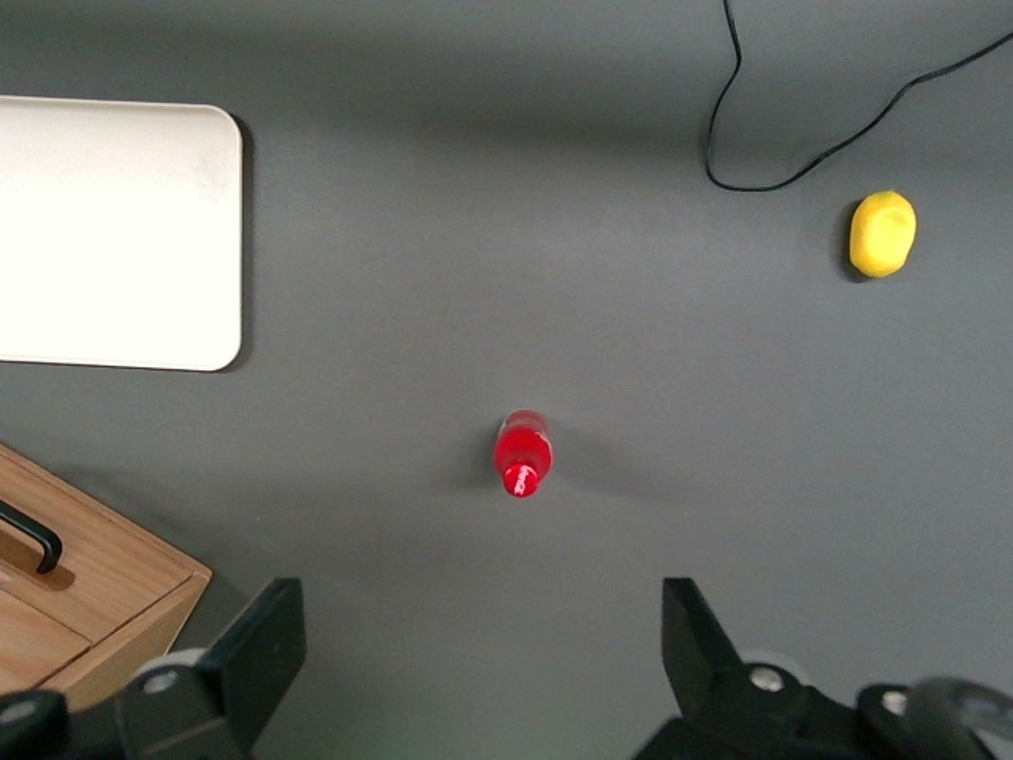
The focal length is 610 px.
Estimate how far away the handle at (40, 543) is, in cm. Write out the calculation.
True size ≈ 6.3 cm
Endpoints: (16, 509), (56, 566)
Apparent size = √((56 - 16)² + (566 - 509)²) = 70 px
Depth = focal length · true size / apparent size = 610 · 6.3 / 70 = 54.9 cm
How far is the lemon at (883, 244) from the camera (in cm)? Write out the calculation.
True size ≈ 8.2 cm
Endpoints: (883, 192), (883, 276)
Apparent size = 276 - 192 = 84 px
Depth = focal length · true size / apparent size = 610 · 8.2 / 84 = 59.5 cm
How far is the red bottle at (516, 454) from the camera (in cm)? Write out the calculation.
True size ≈ 4.8 cm
Endpoints: (494, 454), (551, 454)
Apparent size = 551 - 494 = 57 px
Depth = focal length · true size / apparent size = 610 · 4.8 / 57 = 51.4 cm
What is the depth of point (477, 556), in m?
0.665
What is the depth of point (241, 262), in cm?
63.1
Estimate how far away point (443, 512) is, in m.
0.660
